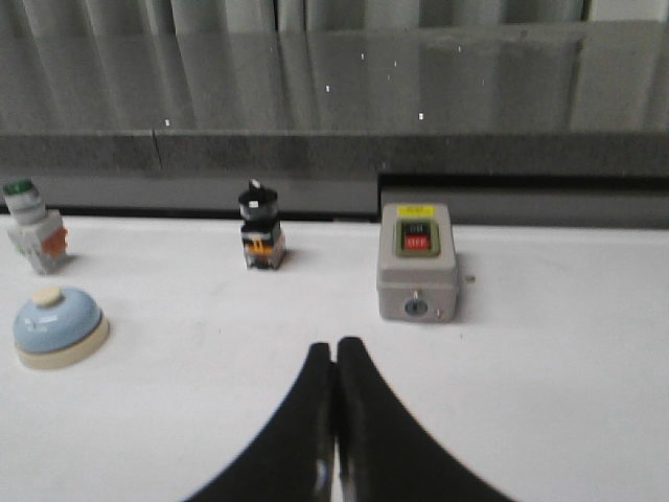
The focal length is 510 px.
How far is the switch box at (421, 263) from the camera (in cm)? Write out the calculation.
Actual size ≈ 5.6 cm
Edges: (377, 263), (456, 263)
Size in the image = 456 - 377 = 79 px
Distance = focal length × actual size / size in the image = 510 × 5.6 / 79 = 36.2 cm
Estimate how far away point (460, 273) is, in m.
0.445
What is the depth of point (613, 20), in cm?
94.2
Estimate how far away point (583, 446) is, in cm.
29.1
